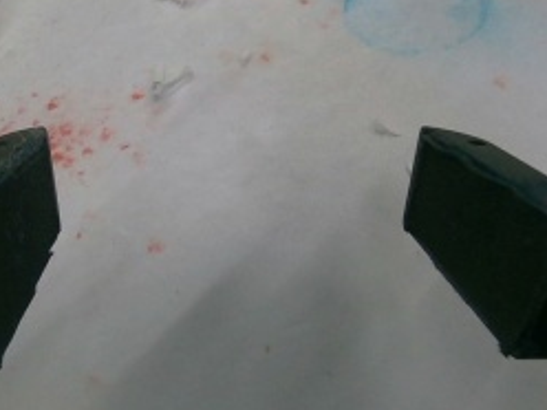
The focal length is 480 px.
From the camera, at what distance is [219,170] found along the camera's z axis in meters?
0.142

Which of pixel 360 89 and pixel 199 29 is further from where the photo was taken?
pixel 199 29

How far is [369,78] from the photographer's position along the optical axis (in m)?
0.153

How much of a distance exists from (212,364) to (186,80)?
3.71 inches

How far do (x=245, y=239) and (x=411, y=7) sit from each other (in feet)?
0.324

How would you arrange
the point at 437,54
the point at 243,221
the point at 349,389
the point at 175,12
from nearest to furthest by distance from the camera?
the point at 349,389 < the point at 243,221 < the point at 437,54 < the point at 175,12

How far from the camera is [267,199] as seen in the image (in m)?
0.136

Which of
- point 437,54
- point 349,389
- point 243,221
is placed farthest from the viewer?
point 437,54

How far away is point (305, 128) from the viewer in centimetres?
14.6

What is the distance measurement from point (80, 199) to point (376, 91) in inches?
3.81

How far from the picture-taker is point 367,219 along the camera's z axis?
131mm

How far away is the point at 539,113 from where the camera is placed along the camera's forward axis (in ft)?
0.463

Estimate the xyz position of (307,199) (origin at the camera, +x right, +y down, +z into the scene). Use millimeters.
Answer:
(9, -2, 135)

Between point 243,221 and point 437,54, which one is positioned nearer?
point 243,221

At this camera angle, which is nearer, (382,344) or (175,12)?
(382,344)

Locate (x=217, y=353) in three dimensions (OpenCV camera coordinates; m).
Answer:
(-0.014, 0.036, 0.117)

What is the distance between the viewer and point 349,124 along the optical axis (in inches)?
5.73

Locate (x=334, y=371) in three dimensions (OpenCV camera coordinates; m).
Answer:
(0.013, 0.038, 0.114)

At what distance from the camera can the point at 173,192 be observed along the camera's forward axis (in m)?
0.140

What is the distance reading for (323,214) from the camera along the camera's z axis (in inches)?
5.21

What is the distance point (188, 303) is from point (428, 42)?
110 millimetres

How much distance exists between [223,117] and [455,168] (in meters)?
0.096
